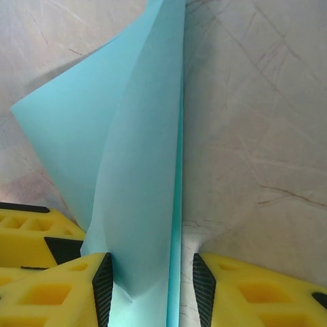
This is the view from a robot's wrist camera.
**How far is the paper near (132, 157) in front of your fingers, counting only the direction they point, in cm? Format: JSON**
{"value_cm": 0.8}

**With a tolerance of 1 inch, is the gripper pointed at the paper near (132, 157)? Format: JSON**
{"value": false}

